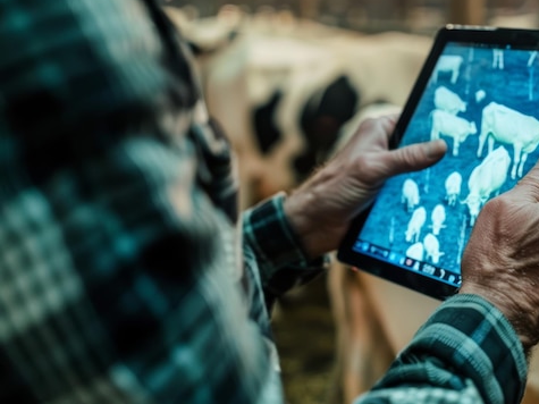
which of the digital tablet at (483, 139) and the shirt cuff at (478, 345) does the camera see from farther away Answer: From the camera's viewpoint, the farther of the digital tablet at (483, 139) and the shirt cuff at (478, 345) is the digital tablet.
If you measured straight from the digital tablet at (483, 139) to the shirt cuff at (478, 345) with a ruler, what would you get? Answer: The actual distance between the digital tablet at (483, 139) and the shirt cuff at (478, 345) is close to 25.0 centimeters.
Distance, the surface at (459, 64) to the surface at (368, 236)? Answer: The Euclidean distance from the surface at (459, 64) to the surface at (368, 236) measures 17.9 centimeters.
